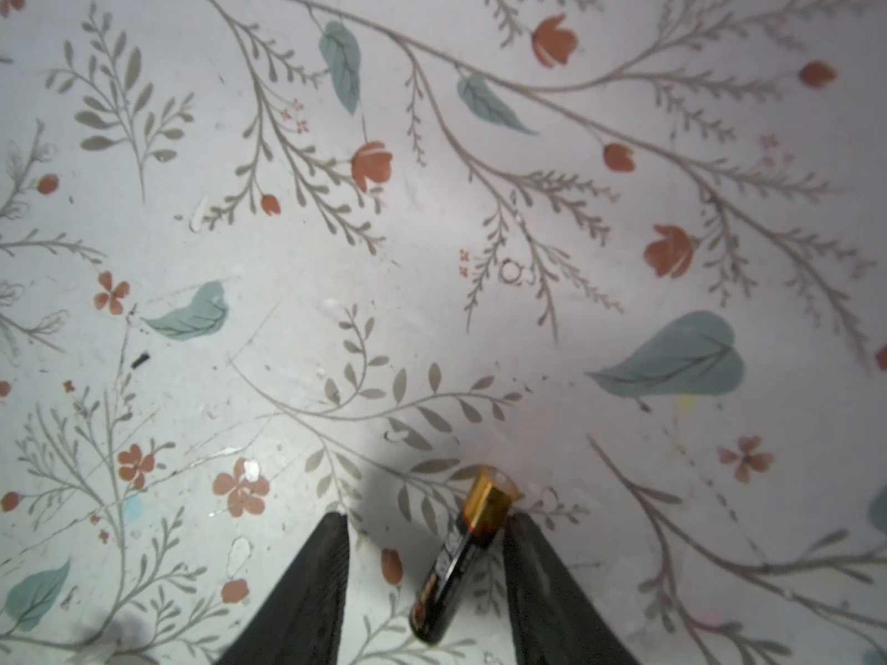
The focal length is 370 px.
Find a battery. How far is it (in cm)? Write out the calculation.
Pixel: (480, 520)
Edges: (415, 636), (503, 474)
Apparent span = sqrt((503 - 415)^2 + (636 - 474)^2) = 184 px
Actual span ≈ 4.5 cm
Depth = focal length * actual span / apparent span = 370 * 4.5 / 184 = 9.0 cm
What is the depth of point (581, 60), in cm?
9.1
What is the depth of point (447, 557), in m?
0.095
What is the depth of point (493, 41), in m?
0.094
